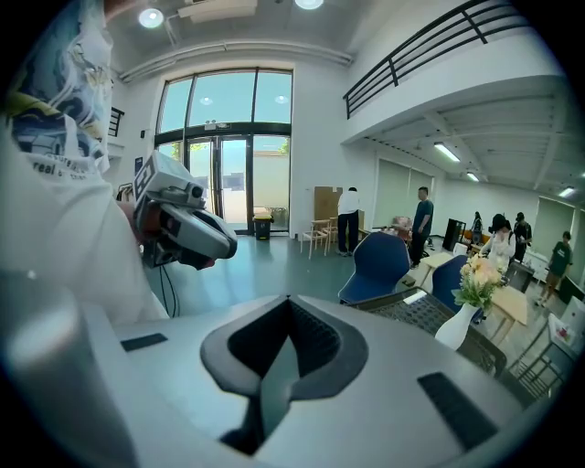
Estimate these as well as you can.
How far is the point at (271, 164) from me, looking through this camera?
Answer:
I'd say 311.3 cm.
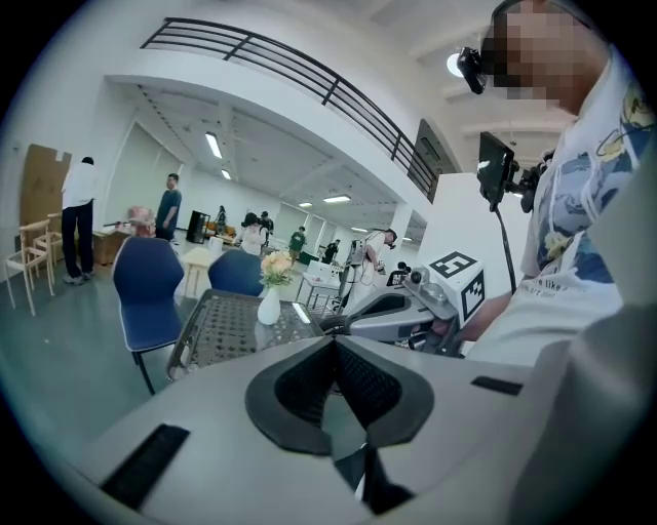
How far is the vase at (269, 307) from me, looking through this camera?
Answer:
I'd say 68.6 cm.
